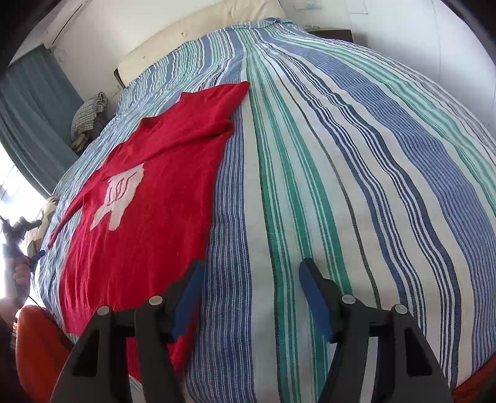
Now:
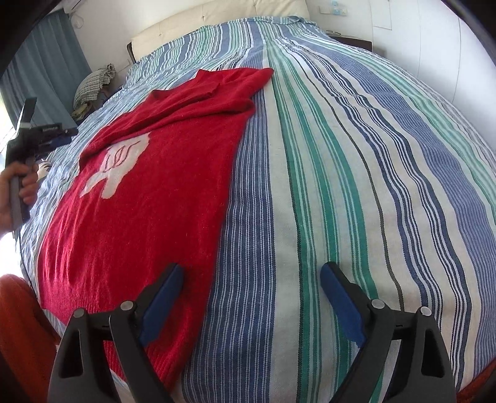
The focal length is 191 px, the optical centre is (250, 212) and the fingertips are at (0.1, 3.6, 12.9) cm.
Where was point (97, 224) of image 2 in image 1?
[107, 253]
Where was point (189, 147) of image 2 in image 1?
[177, 175]
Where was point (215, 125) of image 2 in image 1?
[198, 151]
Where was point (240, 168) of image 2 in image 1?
[219, 190]
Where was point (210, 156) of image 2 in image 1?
[194, 182]
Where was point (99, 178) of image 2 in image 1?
[105, 211]
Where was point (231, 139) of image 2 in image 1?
[211, 163]
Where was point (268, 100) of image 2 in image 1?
[245, 116]
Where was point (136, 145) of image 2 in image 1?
[133, 176]
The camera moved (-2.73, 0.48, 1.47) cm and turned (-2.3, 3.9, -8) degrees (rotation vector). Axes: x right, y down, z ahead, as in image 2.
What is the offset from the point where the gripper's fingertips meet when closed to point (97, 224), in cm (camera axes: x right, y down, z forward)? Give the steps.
In image 1: (107, 253)
Lens distortion: too large to triangulate
Estimated depth ≈ 14.8 cm
Right of the camera ≈ -15.6 cm
Down from the camera ≈ 1.2 cm
Offset = (right, down, depth) - fingertips = (-15.6, 1.2, 14.8) - (0.1, 3.6, 12.9) = (-15.7, -2.4, 1.9) cm
If I closed now, would that point be between the fingertips? no
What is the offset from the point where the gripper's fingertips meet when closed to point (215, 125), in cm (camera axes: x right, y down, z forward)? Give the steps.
In image 1: (198, 151)
Lens distortion: small
Corrected for the turn = (198, 151) rotated by (2.3, -3.9, 8) degrees = (193, 133)
Shift in x = 193 - 215 = -22 px
Pixels from centre = 193 - 250 = -57 px
Depth = (focal length × move right - pixels from centre × move ahead) / shift = (191 × (-2.73) - (-57) × 1.47) / (-22) = (-521.43 - (-83.79)) / (-22) = -437.64 / (-22) = 19.9 cm
Right of the camera ≈ -4.0 cm
Down from the camera ≈ -9.9 cm
Offset = (right, down, depth) - fingertips = (-4.0, -9.9, 19.9) - (0.1, 3.6, 12.9) = (-4.1, -13.5, 7.0) cm
If I closed now, would that point be between the fingertips? no
